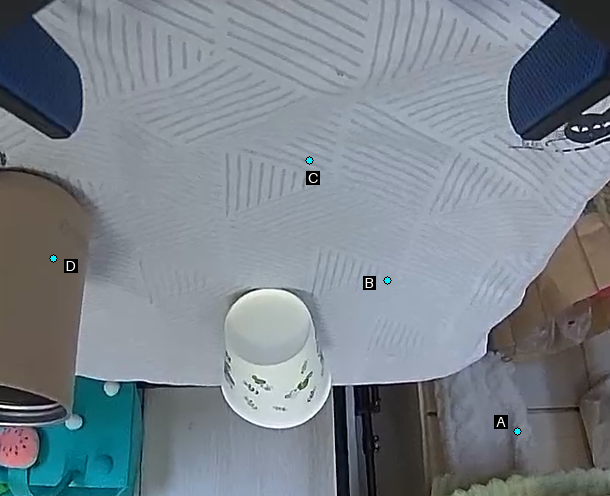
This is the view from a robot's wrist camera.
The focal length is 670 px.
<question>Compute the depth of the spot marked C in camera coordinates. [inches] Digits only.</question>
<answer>11.6</answer>
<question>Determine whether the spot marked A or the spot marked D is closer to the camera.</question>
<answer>spot marked D</answer>
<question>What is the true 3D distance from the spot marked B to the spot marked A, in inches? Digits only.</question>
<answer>31.6</answer>
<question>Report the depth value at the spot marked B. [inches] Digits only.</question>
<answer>15.7</answer>
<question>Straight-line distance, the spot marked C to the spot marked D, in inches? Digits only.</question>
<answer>4.8</answer>
